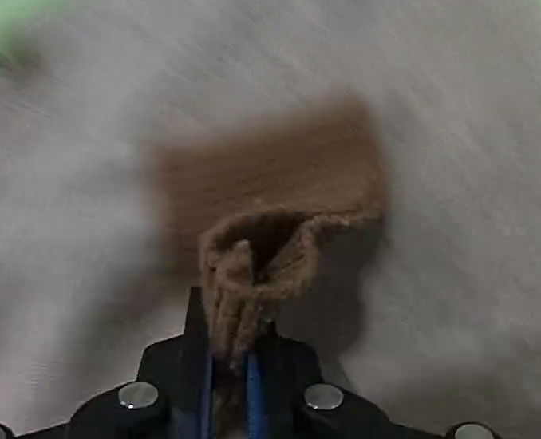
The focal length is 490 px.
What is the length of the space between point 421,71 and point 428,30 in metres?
0.013

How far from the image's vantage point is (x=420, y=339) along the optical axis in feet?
0.355

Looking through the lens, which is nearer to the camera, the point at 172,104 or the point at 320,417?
the point at 320,417

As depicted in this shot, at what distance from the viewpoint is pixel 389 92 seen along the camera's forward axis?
0.124m

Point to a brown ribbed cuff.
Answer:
(262,255)

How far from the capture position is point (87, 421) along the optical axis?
7.3 centimetres

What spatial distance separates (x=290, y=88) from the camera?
0.138 metres

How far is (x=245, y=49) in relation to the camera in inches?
5.89

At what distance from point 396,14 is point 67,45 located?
14.3cm

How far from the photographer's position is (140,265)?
0.146 meters

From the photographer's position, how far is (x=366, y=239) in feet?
0.391

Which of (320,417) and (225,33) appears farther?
(225,33)

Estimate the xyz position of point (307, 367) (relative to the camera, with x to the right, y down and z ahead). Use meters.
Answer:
(0.008, 0.029, 0.094)

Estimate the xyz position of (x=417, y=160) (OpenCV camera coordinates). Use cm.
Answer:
(3.6, -1.4, 11.7)

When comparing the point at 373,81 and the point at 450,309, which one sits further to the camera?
the point at 373,81

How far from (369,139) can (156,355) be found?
2.87 inches

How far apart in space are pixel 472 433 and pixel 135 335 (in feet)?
0.347

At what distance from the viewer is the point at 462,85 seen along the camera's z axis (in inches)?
4.52

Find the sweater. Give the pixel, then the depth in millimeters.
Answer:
[429,127], 117 millimeters
